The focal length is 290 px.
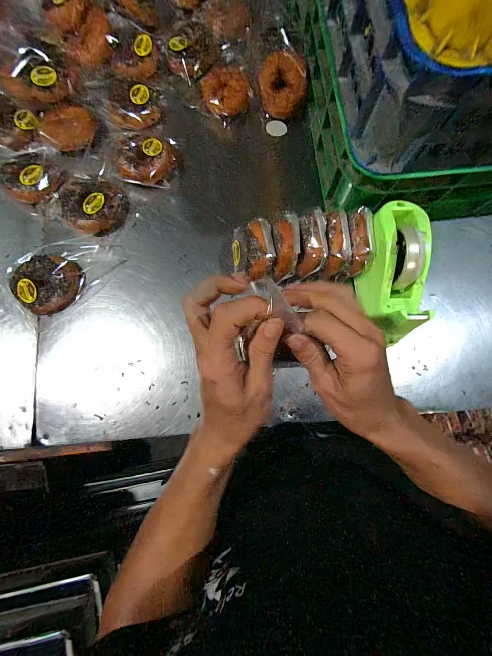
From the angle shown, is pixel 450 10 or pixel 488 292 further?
pixel 488 292

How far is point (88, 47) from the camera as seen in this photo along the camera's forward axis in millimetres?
509

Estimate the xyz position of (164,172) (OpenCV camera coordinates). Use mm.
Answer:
(-142, -271, 503)

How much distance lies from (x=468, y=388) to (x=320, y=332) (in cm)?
40.5

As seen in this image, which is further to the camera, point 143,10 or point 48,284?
point 143,10

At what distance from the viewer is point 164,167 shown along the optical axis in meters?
0.502

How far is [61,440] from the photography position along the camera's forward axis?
461mm

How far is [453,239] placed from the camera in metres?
0.516

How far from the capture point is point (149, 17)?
0.545 meters

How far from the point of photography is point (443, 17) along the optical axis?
9.33 inches

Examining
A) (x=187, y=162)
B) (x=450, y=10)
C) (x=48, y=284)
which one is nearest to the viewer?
(x=450, y=10)

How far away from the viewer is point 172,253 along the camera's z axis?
0.508 metres

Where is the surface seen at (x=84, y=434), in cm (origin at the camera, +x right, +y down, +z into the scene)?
(-25.7, 17.0, 45.9)

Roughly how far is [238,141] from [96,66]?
0.285 m

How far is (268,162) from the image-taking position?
1.780 ft

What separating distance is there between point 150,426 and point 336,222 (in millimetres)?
423

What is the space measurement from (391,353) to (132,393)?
1.407ft

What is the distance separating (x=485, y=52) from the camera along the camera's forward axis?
0.239m

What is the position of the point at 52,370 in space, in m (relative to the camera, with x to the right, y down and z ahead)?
(-0.319, 0.071, 0.475)

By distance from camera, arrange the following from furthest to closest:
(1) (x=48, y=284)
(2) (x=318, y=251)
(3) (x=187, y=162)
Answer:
1. (3) (x=187, y=162)
2. (1) (x=48, y=284)
3. (2) (x=318, y=251)

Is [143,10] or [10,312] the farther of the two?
[143,10]

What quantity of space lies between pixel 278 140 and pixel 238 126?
79 millimetres

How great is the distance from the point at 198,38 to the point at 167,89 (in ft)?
0.370
